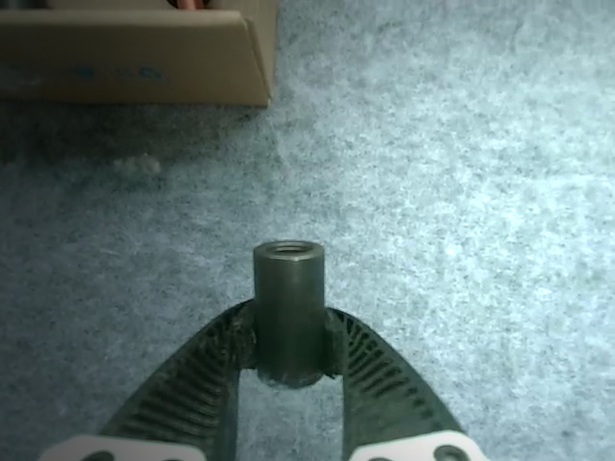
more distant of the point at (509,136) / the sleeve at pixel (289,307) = point at (509,136)
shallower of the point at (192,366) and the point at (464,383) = point at (192,366)
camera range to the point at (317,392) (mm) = 154
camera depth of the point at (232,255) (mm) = 162
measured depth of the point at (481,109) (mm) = 170
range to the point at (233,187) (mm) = 167
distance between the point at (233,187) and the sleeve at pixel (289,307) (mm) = 74
